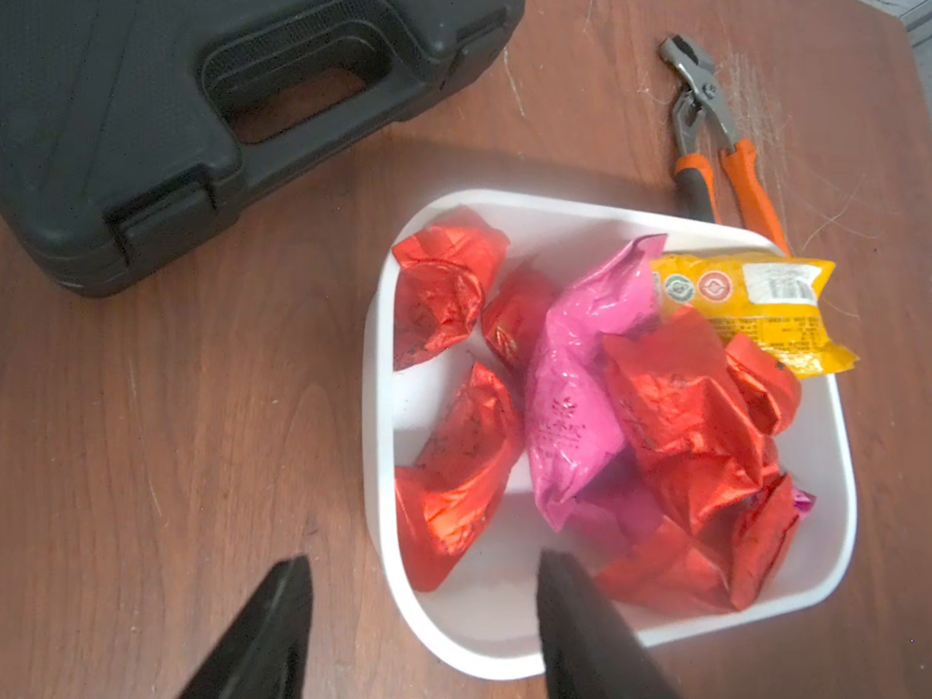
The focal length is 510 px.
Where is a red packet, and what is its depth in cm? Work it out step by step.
Location: (452, 487)
Edge pixels: (419, 455), (494, 510)
Size in pixels = √((494 - 419)² + (510 - 455)²) = 93 px
Actual size ≈ 3.9 cm
Distance = focal length · actual size / size in pixels = 510 · 3.9 / 93 = 21.4 cm
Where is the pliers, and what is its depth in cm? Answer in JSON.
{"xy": [701, 103], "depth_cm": 37.8}
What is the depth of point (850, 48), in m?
0.496
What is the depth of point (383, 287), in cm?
18.1
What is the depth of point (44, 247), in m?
0.155
